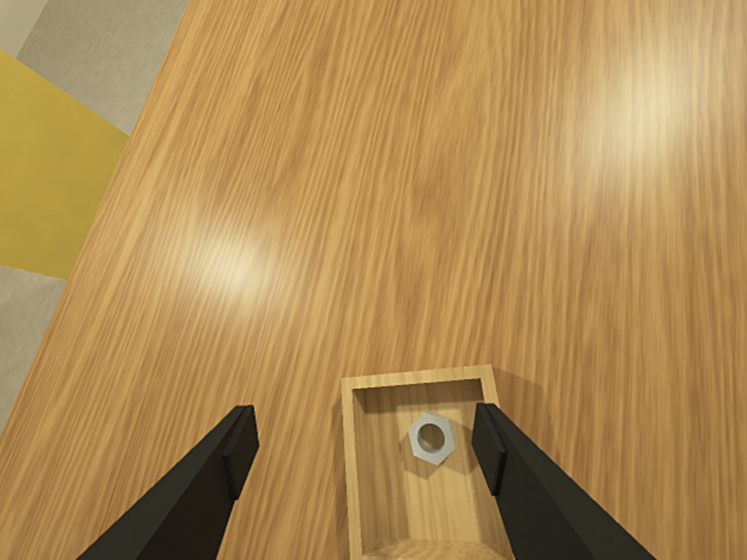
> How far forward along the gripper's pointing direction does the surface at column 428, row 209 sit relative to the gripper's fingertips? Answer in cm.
17.1 centimetres
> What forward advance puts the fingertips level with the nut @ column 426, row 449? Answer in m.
0.066 metres
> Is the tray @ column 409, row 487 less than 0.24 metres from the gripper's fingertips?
yes
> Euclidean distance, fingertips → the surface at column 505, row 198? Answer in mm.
196 millimetres
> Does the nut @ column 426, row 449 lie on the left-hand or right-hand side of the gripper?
right
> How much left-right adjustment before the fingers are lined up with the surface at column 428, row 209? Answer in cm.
right 5.0 centimetres
